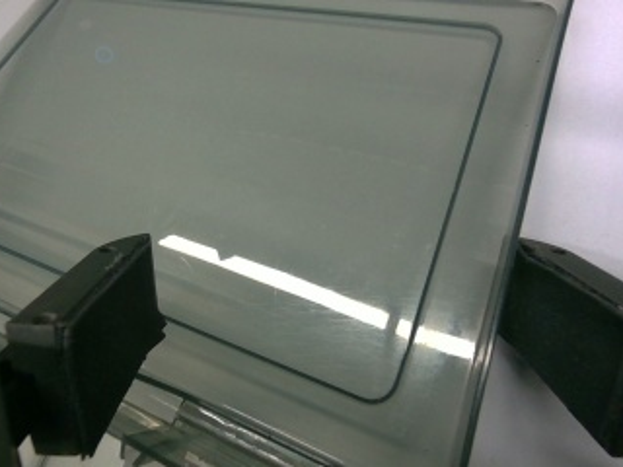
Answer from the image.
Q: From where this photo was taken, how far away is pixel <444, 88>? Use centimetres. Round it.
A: 12 centimetres
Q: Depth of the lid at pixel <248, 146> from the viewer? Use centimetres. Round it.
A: 13 centimetres
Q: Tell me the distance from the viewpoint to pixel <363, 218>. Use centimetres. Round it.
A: 11 centimetres
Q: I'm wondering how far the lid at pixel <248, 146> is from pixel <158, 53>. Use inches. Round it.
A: 2 inches
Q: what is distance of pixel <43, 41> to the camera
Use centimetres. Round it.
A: 17 centimetres
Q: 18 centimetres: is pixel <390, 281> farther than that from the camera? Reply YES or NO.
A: NO
